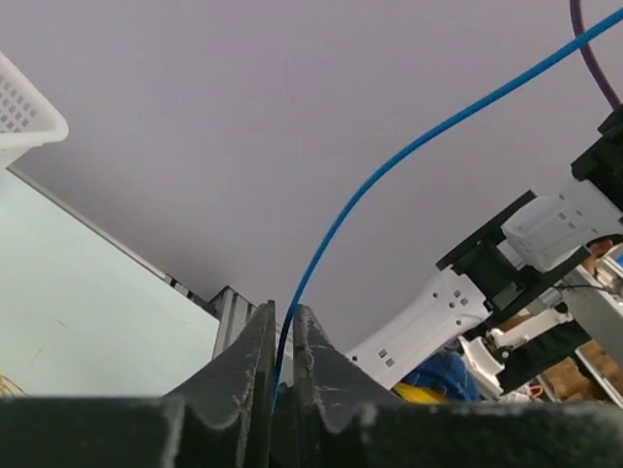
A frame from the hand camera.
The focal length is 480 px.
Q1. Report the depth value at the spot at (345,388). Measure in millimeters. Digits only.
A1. 83

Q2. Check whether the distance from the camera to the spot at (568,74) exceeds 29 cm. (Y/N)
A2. Y

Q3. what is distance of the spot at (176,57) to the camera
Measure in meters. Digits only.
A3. 0.587

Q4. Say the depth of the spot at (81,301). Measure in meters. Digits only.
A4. 0.498

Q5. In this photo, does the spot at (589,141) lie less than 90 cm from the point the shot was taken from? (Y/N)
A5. Y

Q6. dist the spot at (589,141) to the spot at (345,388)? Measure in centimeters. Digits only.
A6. 69.0

